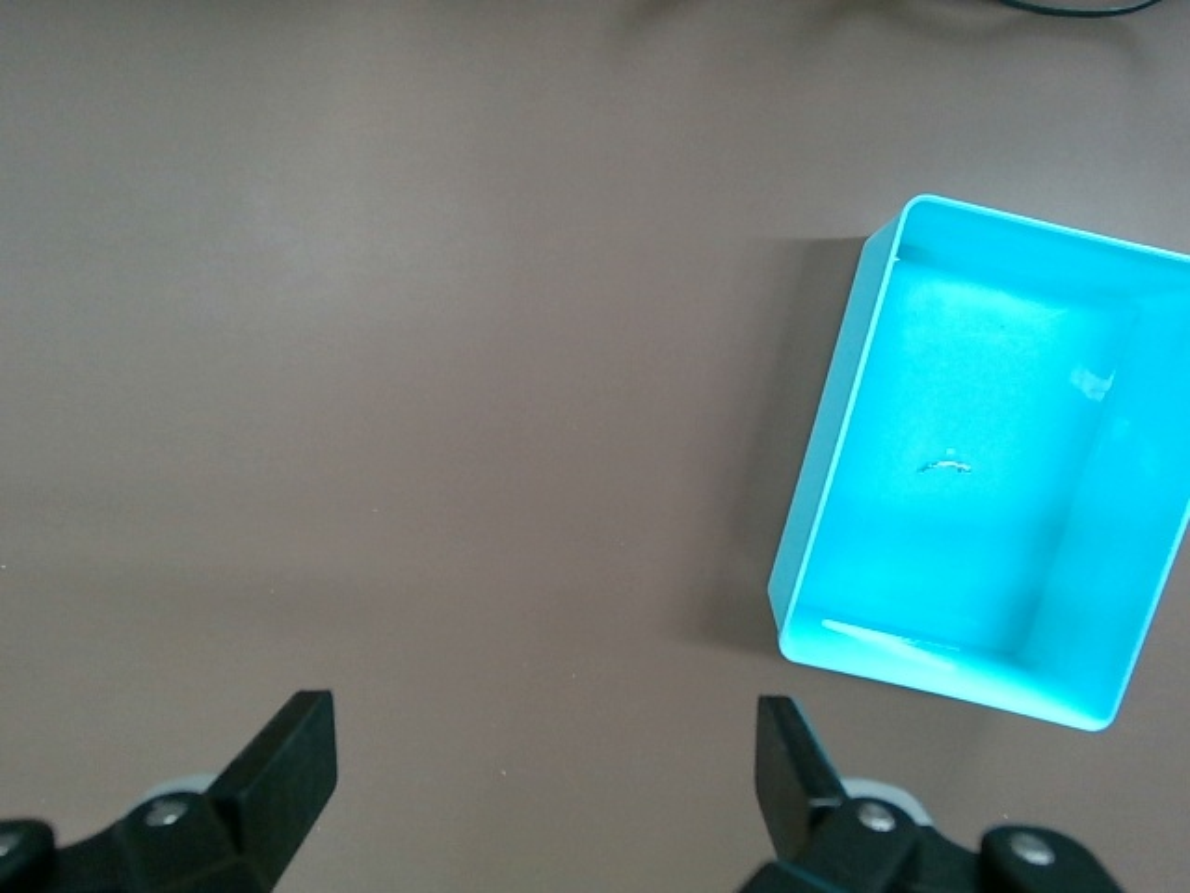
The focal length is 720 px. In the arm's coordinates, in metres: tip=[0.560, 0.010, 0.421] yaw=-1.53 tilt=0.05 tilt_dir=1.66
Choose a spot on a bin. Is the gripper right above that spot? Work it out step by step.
Bin: pixel (820, 488)
Going straight down, the gripper lands at: (607, 461)
Error right in the picture ≈ 0.149 m
Error up in the picture ≈ -0.008 m
Picture right, in the arm's axes = (cos(yaw), sin(yaw)) = (cos(-1.53), sin(-1.53)) = (0.041, -0.999)
Picture up, in the arm's axes = (-sin(yaw), cos(yaw)) = (0.999, 0.041)
Move = error right × picture right + error up × picture up = 0.149 × (0.041, -0.999) + (-0.008) × (0.999, 0.041) = (-0.002, -0.149) m
Target = tip + move = (0.560, 0.010) + (-0.002, -0.149) = (0.558, -0.139) m
Length of the move = √((-0.002)² + (-0.149)²) = 0.149 m
Lined up (within 0.02 m)? 0.149 ≥ 0.02, so no
